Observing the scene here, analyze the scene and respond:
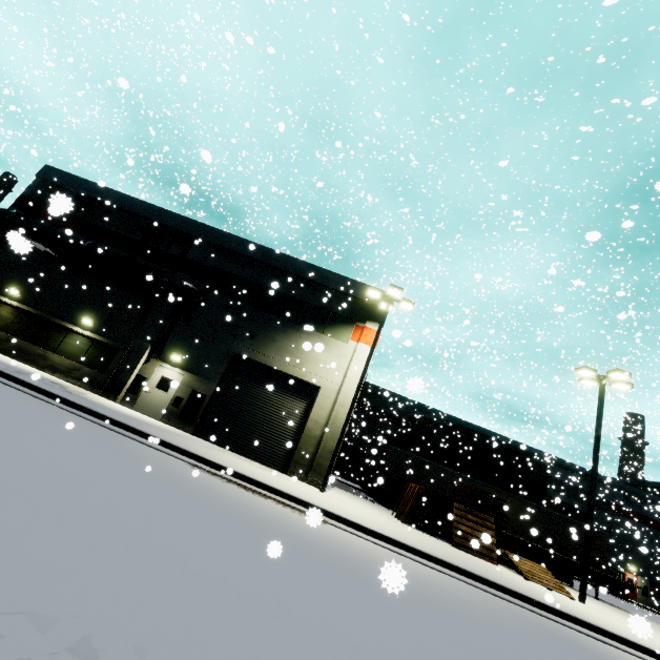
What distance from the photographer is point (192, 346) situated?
1785 centimetres

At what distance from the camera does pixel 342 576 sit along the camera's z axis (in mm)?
5535

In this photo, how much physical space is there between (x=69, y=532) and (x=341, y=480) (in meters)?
29.7

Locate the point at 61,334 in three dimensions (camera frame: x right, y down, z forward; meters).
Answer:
(-14.21, 0.27, 17.71)

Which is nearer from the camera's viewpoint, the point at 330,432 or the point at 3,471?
the point at 3,471

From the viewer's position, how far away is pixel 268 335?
18325 mm

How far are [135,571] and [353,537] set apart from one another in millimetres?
7184

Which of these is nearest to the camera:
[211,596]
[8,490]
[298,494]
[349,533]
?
[211,596]

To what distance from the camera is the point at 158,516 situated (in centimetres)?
478

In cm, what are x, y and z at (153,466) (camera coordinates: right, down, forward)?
(-403, 312, 769)

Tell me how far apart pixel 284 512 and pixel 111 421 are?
20.0 ft

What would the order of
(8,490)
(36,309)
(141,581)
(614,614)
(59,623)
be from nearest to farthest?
(59,623)
(141,581)
(8,490)
(614,614)
(36,309)

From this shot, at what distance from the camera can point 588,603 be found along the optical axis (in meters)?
14.1

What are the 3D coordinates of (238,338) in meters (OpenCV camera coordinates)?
(-4.97, 0.50, 18.14)

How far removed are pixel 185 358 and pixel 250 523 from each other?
13.0m

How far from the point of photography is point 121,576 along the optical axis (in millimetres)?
3022

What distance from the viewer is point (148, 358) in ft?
57.2

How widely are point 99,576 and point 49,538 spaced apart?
70 cm

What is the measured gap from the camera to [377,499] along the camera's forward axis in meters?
24.2

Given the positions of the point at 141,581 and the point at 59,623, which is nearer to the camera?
the point at 59,623

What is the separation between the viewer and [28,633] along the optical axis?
2.07 m

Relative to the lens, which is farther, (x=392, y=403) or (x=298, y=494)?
(x=392, y=403)

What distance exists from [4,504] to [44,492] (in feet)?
2.26
